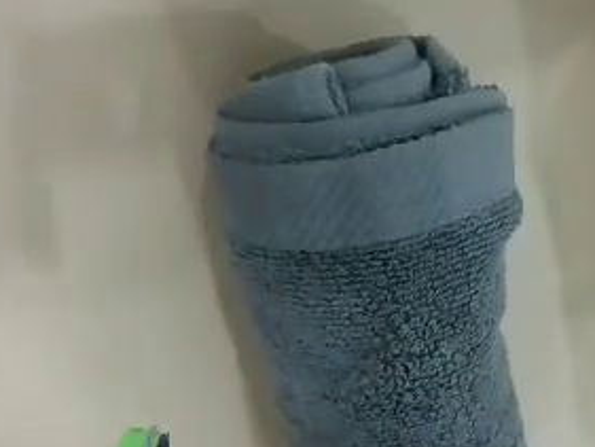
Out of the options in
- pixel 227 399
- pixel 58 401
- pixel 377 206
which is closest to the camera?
pixel 377 206

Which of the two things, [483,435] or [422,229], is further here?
[483,435]

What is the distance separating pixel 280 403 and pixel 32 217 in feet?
0.286

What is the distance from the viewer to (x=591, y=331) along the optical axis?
31.0 cm

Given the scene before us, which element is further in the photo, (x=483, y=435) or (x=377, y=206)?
(x=483, y=435)

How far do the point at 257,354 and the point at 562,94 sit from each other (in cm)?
15.1

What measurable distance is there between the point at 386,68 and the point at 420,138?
21 mm

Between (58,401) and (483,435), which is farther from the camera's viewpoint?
(58,401)

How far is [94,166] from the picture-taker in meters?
0.214

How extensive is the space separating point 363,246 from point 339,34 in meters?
0.091

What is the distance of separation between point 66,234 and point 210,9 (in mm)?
77

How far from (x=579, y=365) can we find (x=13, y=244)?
0.233 metres

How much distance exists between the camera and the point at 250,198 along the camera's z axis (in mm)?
184

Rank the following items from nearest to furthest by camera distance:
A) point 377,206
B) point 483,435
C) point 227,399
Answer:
point 377,206 → point 483,435 → point 227,399

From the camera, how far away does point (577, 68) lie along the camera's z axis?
0.280 metres

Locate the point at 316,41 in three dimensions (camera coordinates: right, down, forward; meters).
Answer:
(0.005, -0.057, 0.234)

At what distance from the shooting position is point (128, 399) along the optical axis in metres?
0.230

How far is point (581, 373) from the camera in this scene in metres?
0.311

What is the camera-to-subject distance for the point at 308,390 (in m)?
0.193

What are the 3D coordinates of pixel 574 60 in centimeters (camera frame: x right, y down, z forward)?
(10.7, -6.4, 27.9)

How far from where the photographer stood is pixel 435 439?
0.618 feet

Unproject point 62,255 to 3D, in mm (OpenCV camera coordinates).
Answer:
(-68, 9, 214)

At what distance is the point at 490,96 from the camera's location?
7.45 inches
